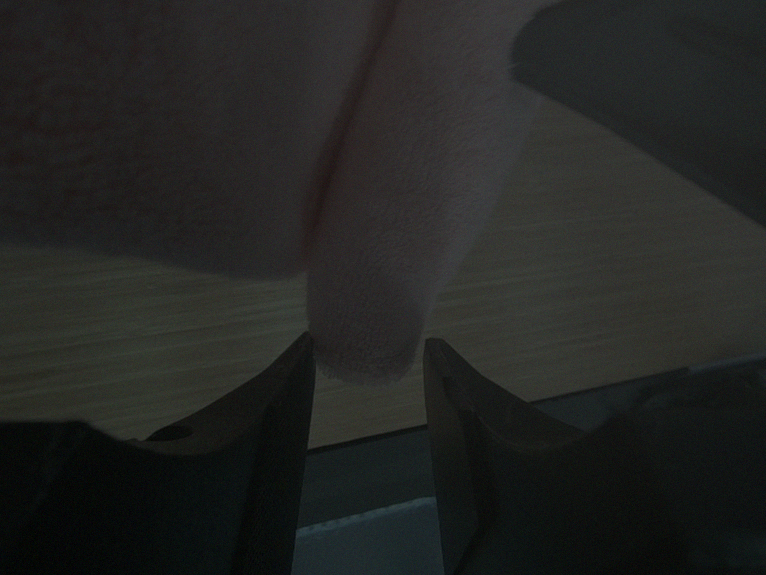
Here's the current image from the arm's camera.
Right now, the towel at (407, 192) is 2 in from the gripper tips.
